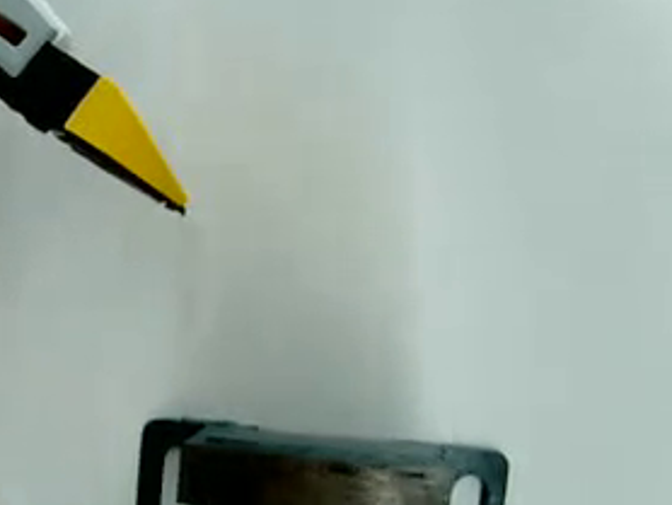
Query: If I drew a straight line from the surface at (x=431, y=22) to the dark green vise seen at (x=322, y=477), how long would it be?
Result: Roughly 8.0 in
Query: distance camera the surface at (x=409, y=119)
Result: Roughly 8.4 in
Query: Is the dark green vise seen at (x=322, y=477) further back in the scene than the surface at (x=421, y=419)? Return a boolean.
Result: False
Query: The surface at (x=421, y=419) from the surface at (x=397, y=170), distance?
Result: Roughly 3.8 in
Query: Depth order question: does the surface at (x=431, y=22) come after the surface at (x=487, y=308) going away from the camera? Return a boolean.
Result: True
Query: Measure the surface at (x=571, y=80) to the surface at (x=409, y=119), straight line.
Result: Roughly 3.4 in
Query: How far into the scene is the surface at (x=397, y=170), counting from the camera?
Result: Roughly 8.2 in
